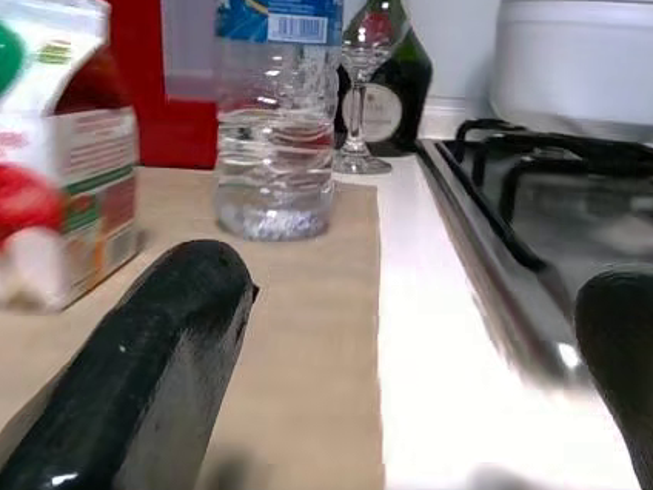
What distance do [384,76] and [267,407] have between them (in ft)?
1.392

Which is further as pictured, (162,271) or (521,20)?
(521,20)

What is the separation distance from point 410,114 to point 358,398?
442 millimetres

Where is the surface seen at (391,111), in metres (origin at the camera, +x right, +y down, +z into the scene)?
(0.061, -0.123, 0.570)

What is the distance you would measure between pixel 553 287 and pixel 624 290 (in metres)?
0.167

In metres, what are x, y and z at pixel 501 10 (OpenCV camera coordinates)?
(0.143, -0.192, 0.498)

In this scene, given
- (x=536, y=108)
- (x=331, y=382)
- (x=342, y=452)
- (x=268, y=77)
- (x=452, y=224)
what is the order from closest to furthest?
(x=342, y=452) < (x=331, y=382) < (x=268, y=77) < (x=452, y=224) < (x=536, y=108)

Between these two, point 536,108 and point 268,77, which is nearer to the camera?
point 268,77

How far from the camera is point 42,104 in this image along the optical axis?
0.216 meters

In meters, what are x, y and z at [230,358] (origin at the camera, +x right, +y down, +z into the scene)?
(-0.014, 0.017, 0.097)

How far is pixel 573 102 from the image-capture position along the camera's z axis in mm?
441

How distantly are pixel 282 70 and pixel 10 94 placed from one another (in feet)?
0.383

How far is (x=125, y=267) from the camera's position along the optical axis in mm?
277

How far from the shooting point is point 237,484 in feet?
0.495

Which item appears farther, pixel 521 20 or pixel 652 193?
pixel 521 20

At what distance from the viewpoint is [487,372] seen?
0.207m

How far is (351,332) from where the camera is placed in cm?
22.7

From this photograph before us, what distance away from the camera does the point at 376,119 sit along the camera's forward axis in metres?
0.565

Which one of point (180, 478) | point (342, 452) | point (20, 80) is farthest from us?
point (20, 80)

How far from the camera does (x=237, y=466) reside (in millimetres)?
155

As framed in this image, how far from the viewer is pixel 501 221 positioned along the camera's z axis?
0.337 meters

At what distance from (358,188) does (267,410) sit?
298 millimetres
